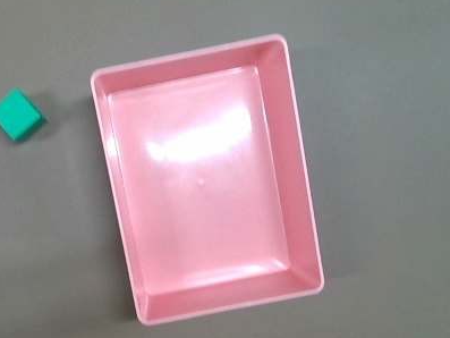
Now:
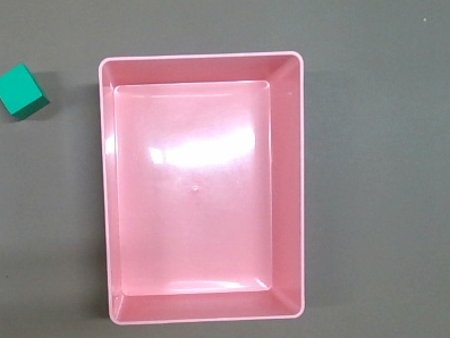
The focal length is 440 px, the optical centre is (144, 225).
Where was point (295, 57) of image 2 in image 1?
[278, 40]
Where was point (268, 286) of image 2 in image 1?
[285, 265]
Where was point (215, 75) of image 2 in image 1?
[203, 69]
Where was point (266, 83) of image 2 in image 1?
[255, 68]
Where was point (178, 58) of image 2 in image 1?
[165, 59]
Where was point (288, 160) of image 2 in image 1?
[287, 140]
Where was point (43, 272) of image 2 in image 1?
[67, 285]
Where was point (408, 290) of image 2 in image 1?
[424, 249]
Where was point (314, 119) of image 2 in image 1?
[306, 96]
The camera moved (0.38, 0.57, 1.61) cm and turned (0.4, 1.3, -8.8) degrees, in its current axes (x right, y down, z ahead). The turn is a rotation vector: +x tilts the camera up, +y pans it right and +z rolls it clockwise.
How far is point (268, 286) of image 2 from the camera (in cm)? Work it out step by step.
In image 1: (285, 265)
Lens distortion: small
With the camera's turn undone = (285, 265) rotated by (-0.4, -1.3, 8.8) degrees = (266, 288)
Disparity in x = 266 - 268 = -2 px, too small to triangulate
Depth by eye ≈ 63.6 cm
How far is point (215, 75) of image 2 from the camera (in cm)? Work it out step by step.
In image 1: (203, 69)
Lens distortion: small
With the camera's turn undone = (203, 69) rotated by (-0.4, -1.3, 8.8) degrees = (216, 83)
Disparity in y = 83 - 75 = 8 px, too small to triangulate
Depth by eye ≈ 58.0 cm
